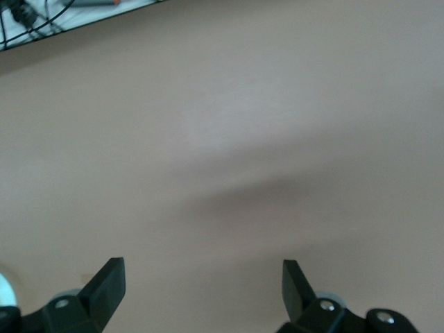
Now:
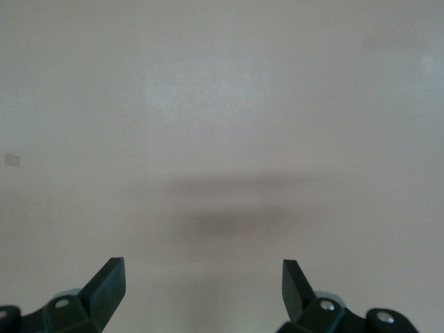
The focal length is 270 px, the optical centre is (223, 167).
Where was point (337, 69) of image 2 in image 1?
[411, 120]
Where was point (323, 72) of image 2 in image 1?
[395, 126]
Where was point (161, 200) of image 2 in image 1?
[244, 293]
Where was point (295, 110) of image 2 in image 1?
[370, 174]
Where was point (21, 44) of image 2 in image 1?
[78, 167]
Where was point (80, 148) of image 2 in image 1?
[152, 256]
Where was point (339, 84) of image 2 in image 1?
[416, 135]
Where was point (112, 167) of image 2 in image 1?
[187, 269]
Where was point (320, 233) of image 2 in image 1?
[427, 300]
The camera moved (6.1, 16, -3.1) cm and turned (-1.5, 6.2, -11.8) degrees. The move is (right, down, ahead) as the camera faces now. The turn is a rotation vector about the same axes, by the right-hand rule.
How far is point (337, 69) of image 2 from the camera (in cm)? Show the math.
Match in image 1: (411, 120)
Lens distortion: small
With the camera's turn undone = (411, 120) rotated by (1.5, -6.2, 11.8) degrees = (377, 150)
Disparity in y = 150 - 69 = 81 px
Pixels from centre = 150 - 167 = -17 px
Depth = (focal length · move down - pixels from centre · move ahead) / disparity = (270 · 16 - (-17) · (-3.1)) / 81 = (4320 - 52.7) / 81 = 4267.3 / 81 = 52.7 cm
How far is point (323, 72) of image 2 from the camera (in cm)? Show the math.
Match in image 1: (395, 126)
Lens distortion: small
With the camera's turn undone = (395, 126) rotated by (1.5, -6.2, 11.8) degrees = (362, 153)
Disparity in y = 153 - 72 = 81 px
Pixels from centre = 153 - 167 = -14 px
Depth = (focal length · move down - pixels from centre · move ahead) / disparity = (270 · 16 - (-14) · (-3.1)) / 81 = (4320 - 43.4) / 81 = 4276.6 / 81 = 52.8 cm
